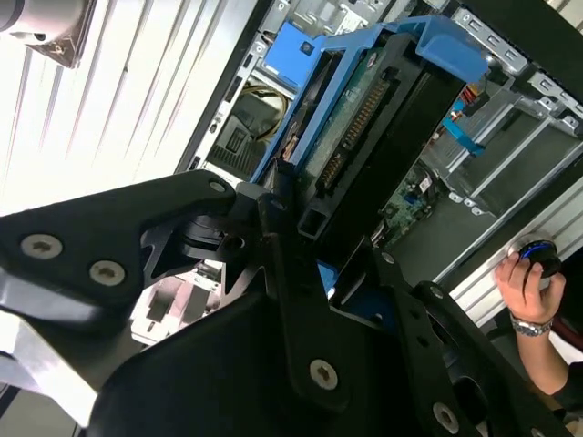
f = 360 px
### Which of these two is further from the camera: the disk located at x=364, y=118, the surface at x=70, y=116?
surface at x=70, y=116

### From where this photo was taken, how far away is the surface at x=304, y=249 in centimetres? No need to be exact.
10

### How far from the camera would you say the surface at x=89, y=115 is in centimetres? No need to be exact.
52

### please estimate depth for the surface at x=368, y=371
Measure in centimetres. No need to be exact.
8

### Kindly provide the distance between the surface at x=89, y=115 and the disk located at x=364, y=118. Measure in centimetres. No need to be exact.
53

